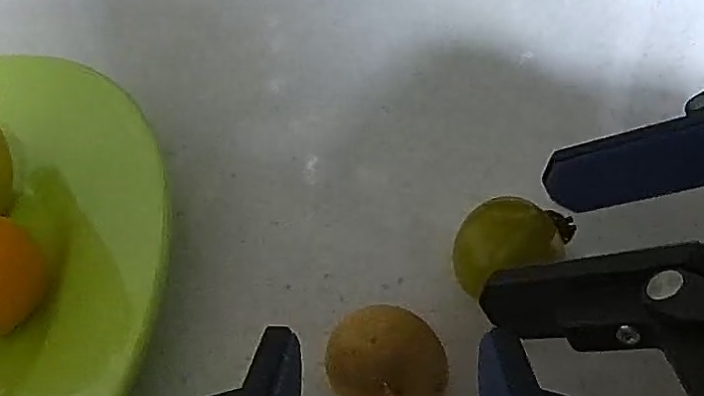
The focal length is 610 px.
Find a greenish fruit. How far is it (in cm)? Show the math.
Position in the image: (508, 247)
Endpoints: (453, 266), (556, 211)
Apparent size = sqrt((556 - 453)**2 + (266 - 211)**2) = 117 px
Physical size ~ 2.9 cm
Depth = focal length * physical size / apparent size = 610 * 2.9 / 117 = 15.1 cm
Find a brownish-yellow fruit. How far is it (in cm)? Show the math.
Position in the image: (385, 362)
Endpoints: (324, 354), (449, 375)
Apparent size = sqrt((449 - 324)**2 + (375 - 354)**2) = 127 px
Physical size ~ 2.8 cm
Depth = focal length * physical size / apparent size = 610 * 2.8 / 127 = 13.4 cm
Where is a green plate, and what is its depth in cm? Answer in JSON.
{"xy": [96, 308], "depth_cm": 14.1}
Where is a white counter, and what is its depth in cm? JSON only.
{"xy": [377, 31], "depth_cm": 24.6}
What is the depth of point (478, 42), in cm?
24.0
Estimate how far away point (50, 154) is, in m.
0.183
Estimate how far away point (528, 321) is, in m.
0.126
